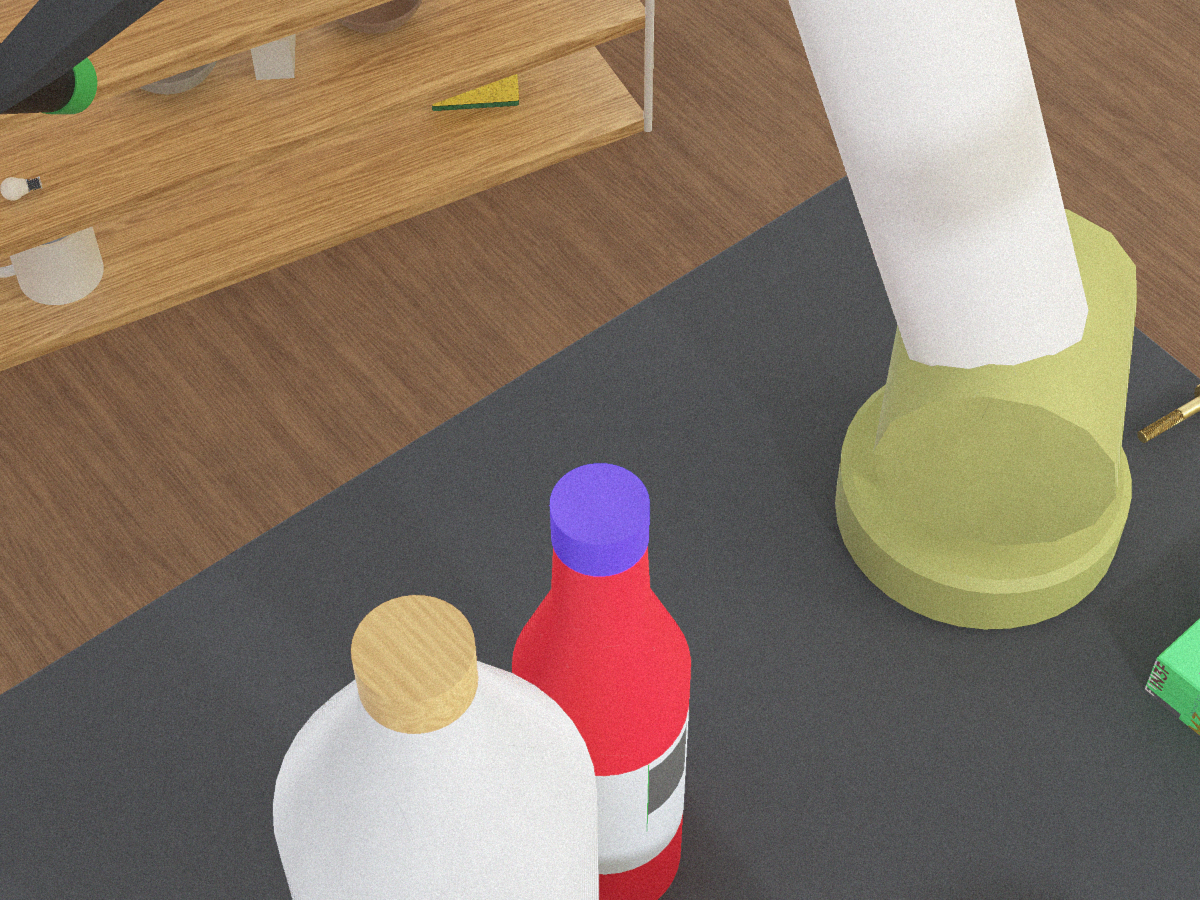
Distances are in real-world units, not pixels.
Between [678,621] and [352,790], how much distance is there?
1.179ft

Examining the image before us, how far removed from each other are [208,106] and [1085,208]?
0.843 metres

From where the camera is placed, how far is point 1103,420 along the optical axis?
2.589 feet

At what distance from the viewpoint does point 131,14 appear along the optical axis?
2.649 feet

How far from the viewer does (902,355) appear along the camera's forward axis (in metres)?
0.820

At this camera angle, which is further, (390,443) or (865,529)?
(390,443)

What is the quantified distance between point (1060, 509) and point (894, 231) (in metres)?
0.144

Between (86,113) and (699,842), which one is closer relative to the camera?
(699,842)

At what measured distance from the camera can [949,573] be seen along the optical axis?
85.7 centimetres

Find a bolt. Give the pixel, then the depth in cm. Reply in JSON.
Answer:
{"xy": [1171, 419], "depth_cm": 93.4}

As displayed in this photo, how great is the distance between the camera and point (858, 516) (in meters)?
0.877

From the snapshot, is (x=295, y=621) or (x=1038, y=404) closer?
(x=1038, y=404)

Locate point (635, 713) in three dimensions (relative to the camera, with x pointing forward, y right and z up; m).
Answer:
(0.691, 0.012, -0.086)

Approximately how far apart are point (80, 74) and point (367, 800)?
0.536 metres

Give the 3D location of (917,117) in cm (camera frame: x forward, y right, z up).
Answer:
(69.5, 10.4, 10.9)

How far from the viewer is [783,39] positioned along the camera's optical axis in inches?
87.24

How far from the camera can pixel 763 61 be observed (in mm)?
2196

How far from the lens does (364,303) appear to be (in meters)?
2.004
